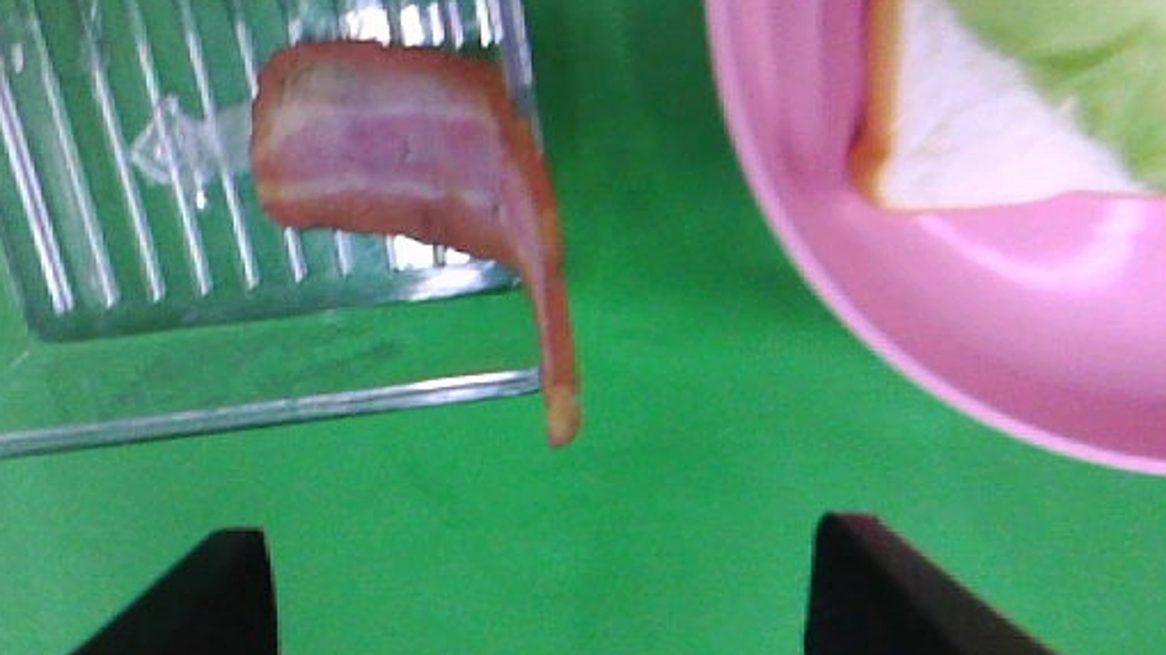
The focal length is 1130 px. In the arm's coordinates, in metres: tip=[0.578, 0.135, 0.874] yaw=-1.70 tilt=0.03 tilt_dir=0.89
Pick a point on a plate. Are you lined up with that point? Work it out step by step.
Plate: pixel (1096, 326)
Where the gripper would land: (539, 313)
Offset right in the picture ~ 0.121 m
Offset up in the picture ~ -0.014 m
Picture right, in the arm's axes = (cos(yaw), sin(yaw)) = (cos(-1.70), sin(-1.70)) = (-0.129, -0.992)
Picture up, in the arm's axes = (-sin(yaw), cos(yaw)) = (0.992, -0.129)
Move = offset right * picture right + offset up * picture up = 0.121 * (-0.129, -0.992) + (-0.014) * (0.992, -0.129) = (-0.029, -0.118) m
Goal = tip + move = (0.578, 0.135) + (-0.029, -0.118) = (0.549, 0.017) m
Distance to move = sqrt((-0.029)**2 + (-0.118)**2) = 0.122 m
Lined up (within 0.02 m)? 0.122 >= 0.02, so no
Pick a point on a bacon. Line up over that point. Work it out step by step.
Bacon: pixel (379, 138)
Where the gripper would land: (539, 313)
Offset right in the picture ~ -0.035 m
Offset up in the picture ~ 0.022 m
Picture right, in the arm's axes = (cos(yaw), sin(yaw)) = (cos(-1.70), sin(-1.70)) = (-0.129, -0.992)
Picture up, in the arm's axes = (-sin(yaw), cos(yaw)) = (0.992, -0.129)
Move = offset right * picture right + offset up * picture up = -0.035 * (-0.129, -0.992) + 0.022 * (0.992, -0.129) = (0.026, 0.032) m
Goal = tip + move = (0.578, 0.135) + (0.026, 0.032) = (0.604, 0.167) m
Distance to move = sqrt(0.026**2 + 0.032**2) = 0.041 m
Lined up before moving (within 0.02 m)? 0.041 >= 0.02, so no
